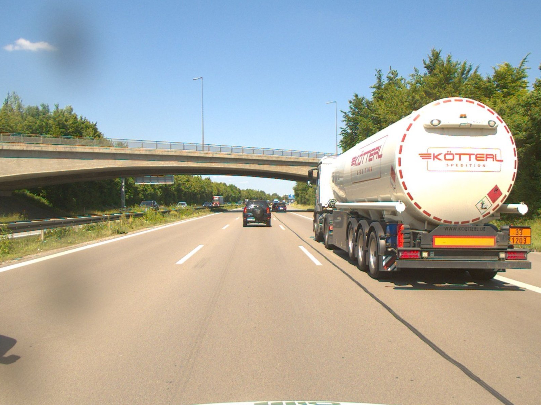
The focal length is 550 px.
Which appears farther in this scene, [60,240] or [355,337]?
[60,240]

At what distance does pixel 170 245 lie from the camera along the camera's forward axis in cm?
1914

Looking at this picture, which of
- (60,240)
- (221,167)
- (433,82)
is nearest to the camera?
(60,240)

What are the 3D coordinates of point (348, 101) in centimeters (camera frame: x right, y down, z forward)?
(997, -1232, 6942)

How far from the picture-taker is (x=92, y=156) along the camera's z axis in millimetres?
65853

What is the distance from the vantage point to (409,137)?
30.8 ft

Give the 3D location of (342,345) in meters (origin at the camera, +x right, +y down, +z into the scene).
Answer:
(0.78, 1.49, 5.98)

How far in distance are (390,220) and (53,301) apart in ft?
23.6

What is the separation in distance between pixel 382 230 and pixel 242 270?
11.3ft

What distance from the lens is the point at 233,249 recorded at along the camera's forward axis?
1802 centimetres

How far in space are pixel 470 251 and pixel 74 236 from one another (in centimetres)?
1719

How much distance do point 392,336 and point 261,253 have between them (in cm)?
1050

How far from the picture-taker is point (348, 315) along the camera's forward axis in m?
7.61

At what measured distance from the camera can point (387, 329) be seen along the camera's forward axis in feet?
22.2

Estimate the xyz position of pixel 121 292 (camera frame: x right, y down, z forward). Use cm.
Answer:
(-256, 147, 937)

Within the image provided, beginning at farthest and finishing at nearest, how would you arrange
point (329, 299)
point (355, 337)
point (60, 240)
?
point (60, 240) → point (329, 299) → point (355, 337)

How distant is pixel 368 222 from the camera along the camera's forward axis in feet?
42.2

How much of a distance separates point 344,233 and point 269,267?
10.1 feet

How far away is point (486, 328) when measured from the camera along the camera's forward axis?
689 centimetres

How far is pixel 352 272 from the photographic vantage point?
1238 centimetres

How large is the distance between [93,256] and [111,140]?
5446 centimetres

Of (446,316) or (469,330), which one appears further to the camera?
(446,316)

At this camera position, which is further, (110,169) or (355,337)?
(110,169)
